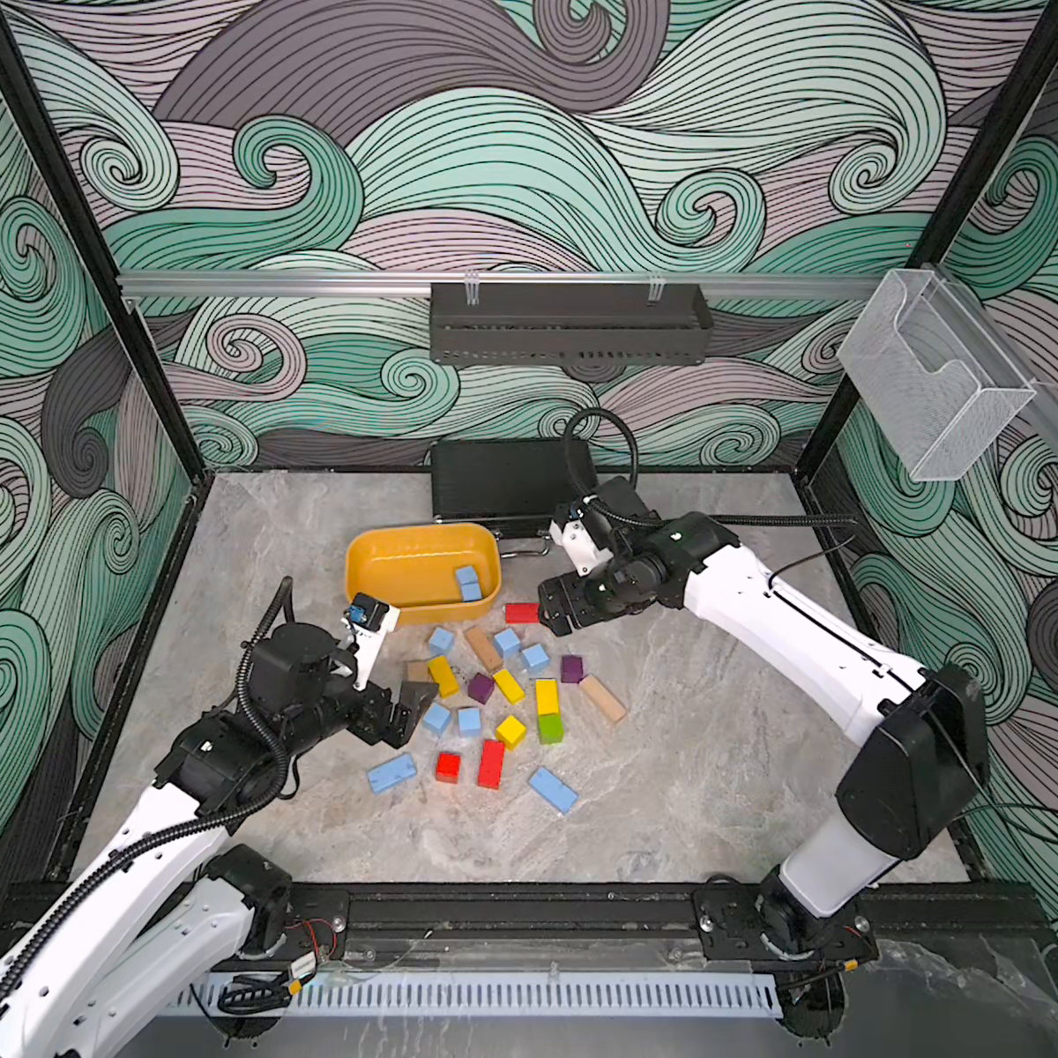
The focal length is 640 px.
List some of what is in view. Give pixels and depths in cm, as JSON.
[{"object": "purple cube", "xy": [480, 686], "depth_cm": 93.0}, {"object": "red cube", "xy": [446, 766], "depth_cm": 85.9}, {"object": "yellow block", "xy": [514, 692], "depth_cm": 93.8}, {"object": "yellow cube", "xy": [511, 732], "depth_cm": 88.3}, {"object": "red long block", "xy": [491, 763], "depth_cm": 87.4}, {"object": "black ribbed case", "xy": [505, 455], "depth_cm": 120.9}]
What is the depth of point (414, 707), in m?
0.658
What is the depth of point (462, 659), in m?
0.979
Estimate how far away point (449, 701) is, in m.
0.939
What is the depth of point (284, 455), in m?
1.264
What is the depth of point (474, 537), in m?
1.050
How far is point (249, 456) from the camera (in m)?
1.265
